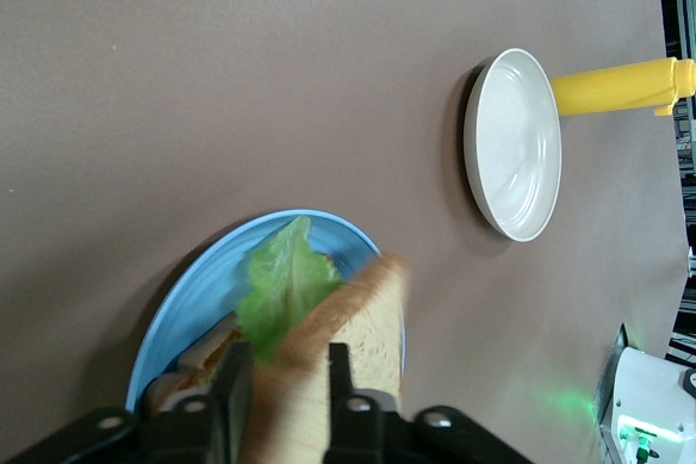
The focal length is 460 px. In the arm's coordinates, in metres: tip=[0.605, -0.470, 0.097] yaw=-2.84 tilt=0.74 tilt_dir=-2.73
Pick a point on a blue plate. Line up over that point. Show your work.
Blue plate: pixel (207, 292)
Going straight down, the gripper lands at: (289, 368)
Offset right in the picture ≈ 0.024 m, ignoring height (the point only appears left of the landing spot because of the viewpoint)
Offset up in the picture ≈ 0.006 m
Picture right, in the arm's axes = (cos(yaw), sin(yaw)) = (cos(-2.84), sin(-2.84)) = (-0.955, -0.297)
Picture up, in the arm's axes = (-sin(yaw), cos(yaw)) = (0.297, -0.955)
Move = offset right × picture right + offset up × picture up = 0.024 × (-0.955, -0.297) + 0.006 × (0.297, -0.955) = (-0.021, -0.013) m
New position = tip + move = (0.605, -0.470) + (-0.021, -0.013) = (0.584, -0.483) m
Distance to move = √((-0.021)² + (-0.013)²) = 0.025 m
Lined up before moving (within 0.02 m)? 0.025 ≥ 0.02, so no
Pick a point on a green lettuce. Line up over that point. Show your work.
Green lettuce: pixel (292, 278)
Going straight down, the gripper lands at: (289, 368)
Offset right in the picture ≈ 0.062 m
Offset up in the picture ≈ 0.013 m
Picture right, in the arm's axes = (cos(yaw), sin(yaw)) = (cos(-2.84), sin(-2.84)) = (-0.955, -0.297)
Picture up, in the arm's axes = (-sin(yaw), cos(yaw)) = (0.297, -0.955)
Move = offset right × picture right + offset up × picture up = 0.062 × (-0.955, -0.297) + 0.013 × (0.297, -0.955) = (-0.055, -0.031) m
New position = tip + move = (0.605, -0.470) + (-0.055, -0.031) = (0.550, -0.501) m
Distance to move = √((-0.055)² + (-0.031)²) = 0.063 m
Lined up before moving (within 0.02 m)? 0.063 ≥ 0.02, so no
